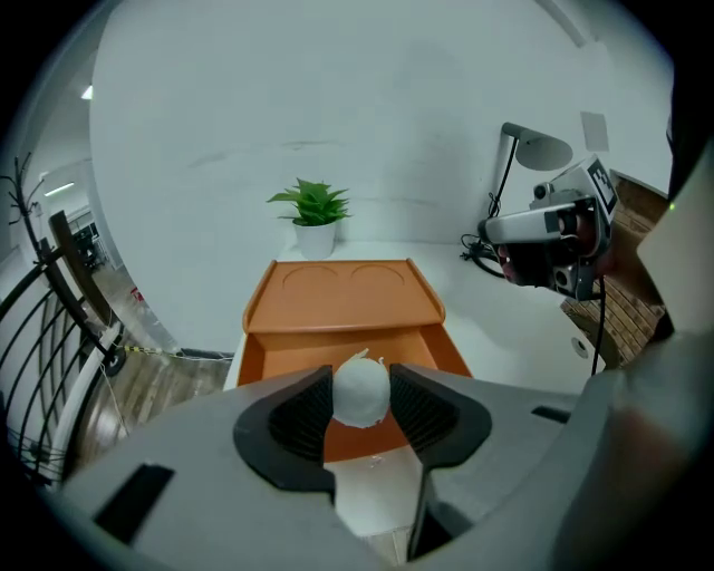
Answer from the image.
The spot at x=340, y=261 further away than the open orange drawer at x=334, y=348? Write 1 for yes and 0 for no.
1
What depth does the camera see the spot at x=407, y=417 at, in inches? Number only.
3.0
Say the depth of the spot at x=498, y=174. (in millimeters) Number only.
442
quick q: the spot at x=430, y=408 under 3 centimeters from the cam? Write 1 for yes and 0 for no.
0
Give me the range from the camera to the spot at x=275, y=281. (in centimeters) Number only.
23.9
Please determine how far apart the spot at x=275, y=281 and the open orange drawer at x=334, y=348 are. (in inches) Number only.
5.2
